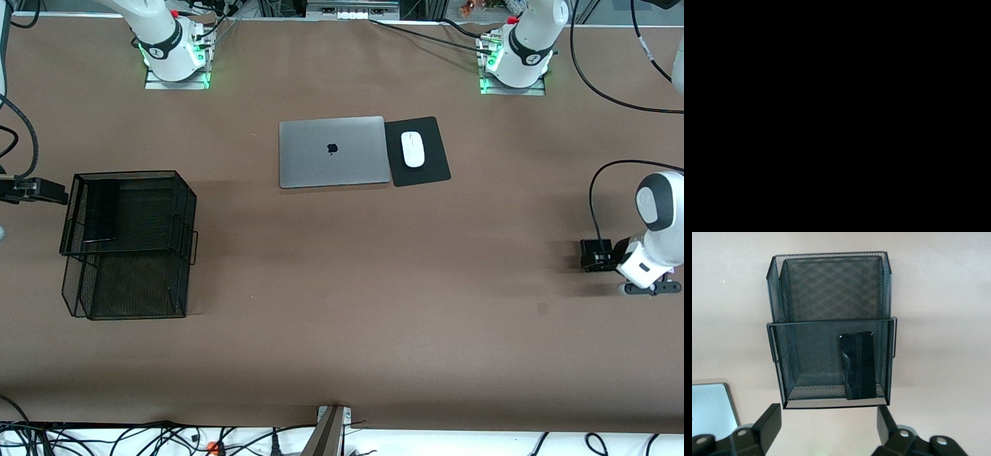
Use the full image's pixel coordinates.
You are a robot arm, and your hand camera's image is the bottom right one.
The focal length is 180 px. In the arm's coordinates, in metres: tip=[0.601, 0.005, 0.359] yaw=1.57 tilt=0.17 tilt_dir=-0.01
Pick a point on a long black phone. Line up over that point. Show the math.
Long black phone: pixel (857, 367)
Where the gripper would land: (836, 342)
Error right in the image ~ 0.045 m
Error up in the image ~ -0.056 m
Image right, in the arm's axes = (cos(yaw), sin(yaw)) = (cos(1.57), sin(1.57)) = (0.001, 1.000)
Image up, in the arm's axes = (-sin(yaw), cos(yaw)) = (-1.000, 0.001)
Move = error right * image right + error up * image up = 0.045 * (0.001, 1.000) + (-0.056) * (-1.000, 0.001) = (0.056, 0.045) m
New position = tip + move = (0.601, 0.005) + (0.056, 0.045) = (0.657, 0.050) m
Length of the move = sqrt(0.056**2 + 0.045**2) = 0.072 m
Lined up to begin with (within 0.02 m)? 0.072 >= 0.02, so no
